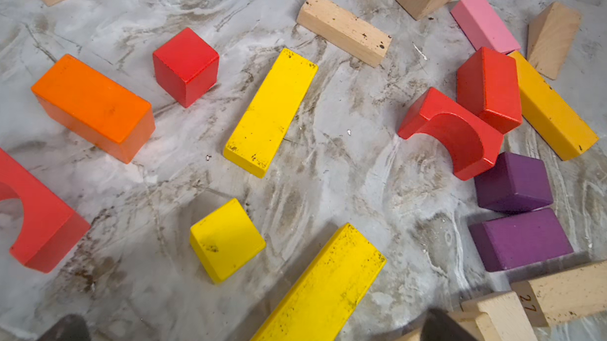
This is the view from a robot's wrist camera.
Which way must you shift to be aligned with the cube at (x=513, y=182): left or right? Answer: Right, I think.
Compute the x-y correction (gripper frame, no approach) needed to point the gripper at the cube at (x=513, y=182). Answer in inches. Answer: Shift 6.4in to the right and 1.1in down.
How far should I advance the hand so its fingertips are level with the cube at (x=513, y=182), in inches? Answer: That'd be 4.4in.
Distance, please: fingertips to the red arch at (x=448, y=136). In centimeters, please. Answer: 20.5cm, roughly.
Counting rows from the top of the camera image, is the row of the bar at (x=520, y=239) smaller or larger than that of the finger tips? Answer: The row number is smaller for the bar at (x=520, y=239).
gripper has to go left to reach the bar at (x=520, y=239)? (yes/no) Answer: no
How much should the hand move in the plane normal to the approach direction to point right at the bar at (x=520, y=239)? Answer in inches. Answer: Go 6.6in to the right and 2.3in down.
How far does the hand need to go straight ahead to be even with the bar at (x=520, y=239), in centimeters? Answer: 9.8cm or so.
